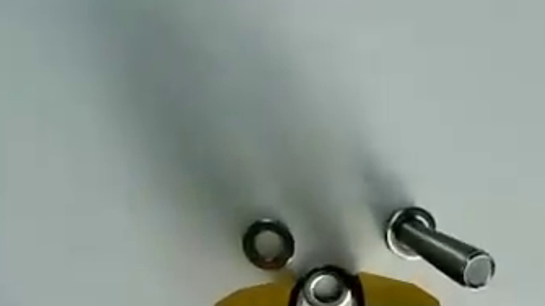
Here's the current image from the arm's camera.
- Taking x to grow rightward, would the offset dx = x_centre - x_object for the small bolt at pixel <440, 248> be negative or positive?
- negative
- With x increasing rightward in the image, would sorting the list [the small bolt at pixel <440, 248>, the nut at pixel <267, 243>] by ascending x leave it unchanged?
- no
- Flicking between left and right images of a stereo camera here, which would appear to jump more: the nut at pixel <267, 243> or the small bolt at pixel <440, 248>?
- the small bolt
